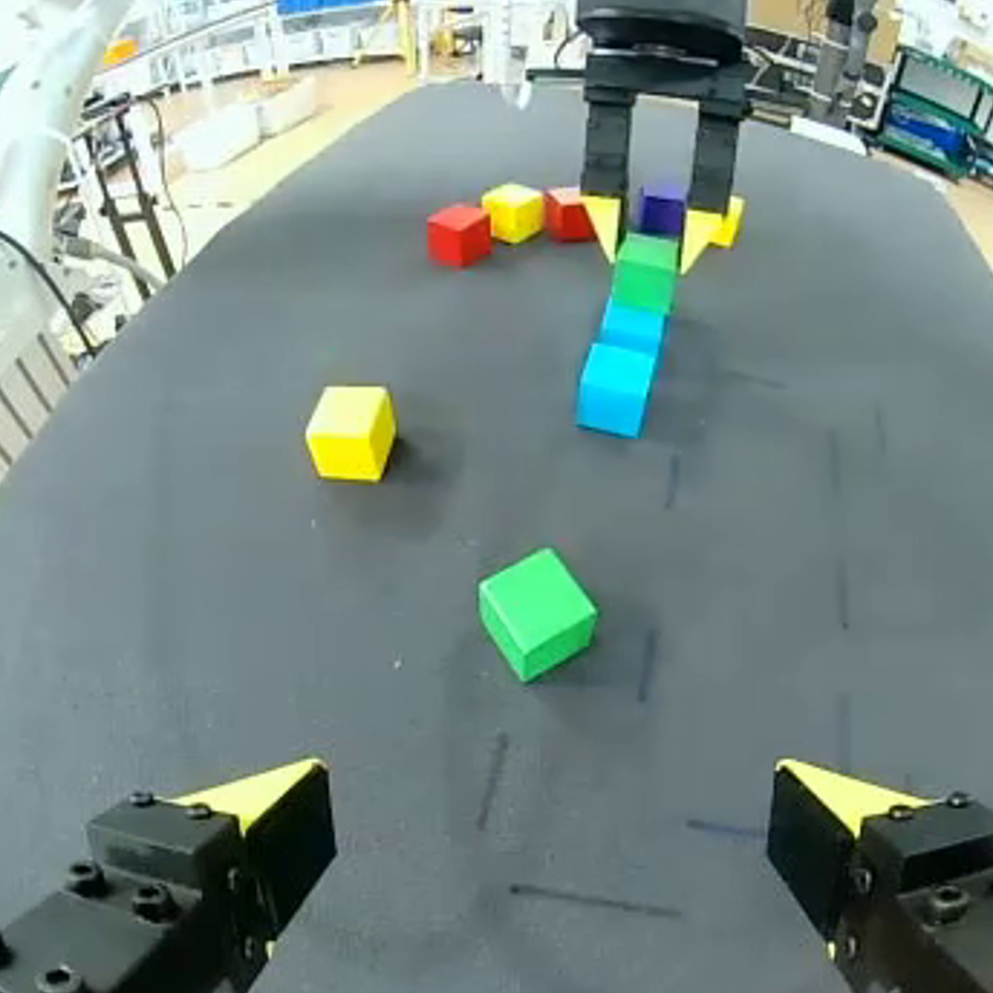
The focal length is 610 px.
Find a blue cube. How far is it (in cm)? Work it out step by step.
Location: (616, 382)
Edges: (604, 432), (623, 347)
Size in the image = sqrt((623 - 604)^2 + (432 - 347)^2) = 87 px
Physical size ≈ 4.1 cm
Depth = focal length * physical size / size in the image = 610 * 4.1 / 87 = 28.7 cm
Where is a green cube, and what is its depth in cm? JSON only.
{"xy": [538, 613], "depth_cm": 20.4}
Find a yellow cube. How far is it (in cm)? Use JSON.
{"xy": [353, 425], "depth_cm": 24.1}
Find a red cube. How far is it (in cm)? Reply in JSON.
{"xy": [460, 229], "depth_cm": 33.4}
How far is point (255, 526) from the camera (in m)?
0.248
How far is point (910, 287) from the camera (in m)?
0.404
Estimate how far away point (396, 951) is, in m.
0.166
